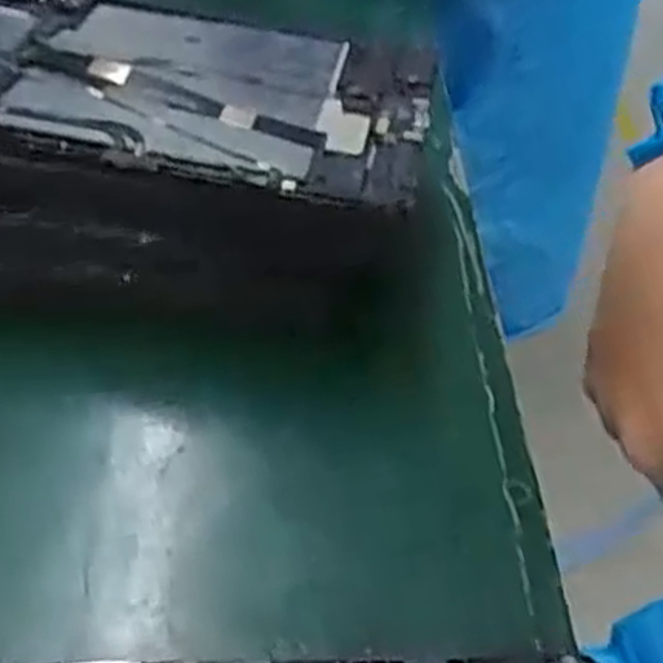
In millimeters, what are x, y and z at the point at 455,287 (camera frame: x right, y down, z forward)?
(57, -20, 454)

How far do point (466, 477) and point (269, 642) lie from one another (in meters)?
0.109

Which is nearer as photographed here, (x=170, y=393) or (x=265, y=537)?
(x=265, y=537)

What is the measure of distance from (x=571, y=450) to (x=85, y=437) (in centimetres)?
101.2

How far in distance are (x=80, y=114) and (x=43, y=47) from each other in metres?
0.060

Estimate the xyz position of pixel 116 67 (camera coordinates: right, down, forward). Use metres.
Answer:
(-0.098, -0.120, 0.440)

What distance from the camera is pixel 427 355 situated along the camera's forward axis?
0.430 metres

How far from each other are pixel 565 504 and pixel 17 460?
3.432 feet

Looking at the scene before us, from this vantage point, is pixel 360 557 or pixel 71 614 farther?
pixel 360 557

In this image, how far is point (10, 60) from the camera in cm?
42.9

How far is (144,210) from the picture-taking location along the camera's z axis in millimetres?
390

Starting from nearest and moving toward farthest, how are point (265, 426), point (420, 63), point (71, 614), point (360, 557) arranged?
1. point (71, 614)
2. point (360, 557)
3. point (265, 426)
4. point (420, 63)

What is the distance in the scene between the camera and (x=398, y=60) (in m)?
0.875

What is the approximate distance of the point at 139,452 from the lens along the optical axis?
0.369 meters

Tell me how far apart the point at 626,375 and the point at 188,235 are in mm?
182

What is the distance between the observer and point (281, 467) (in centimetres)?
38.0

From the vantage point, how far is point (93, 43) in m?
0.457

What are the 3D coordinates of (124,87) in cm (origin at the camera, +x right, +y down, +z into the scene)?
(-9.1, -10.7, 42.3)

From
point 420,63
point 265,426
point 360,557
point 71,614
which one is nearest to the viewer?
point 71,614

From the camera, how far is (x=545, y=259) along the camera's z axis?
3.648 ft

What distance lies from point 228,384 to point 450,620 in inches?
5.33

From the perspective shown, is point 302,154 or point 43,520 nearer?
point 43,520

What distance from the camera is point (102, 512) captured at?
345mm
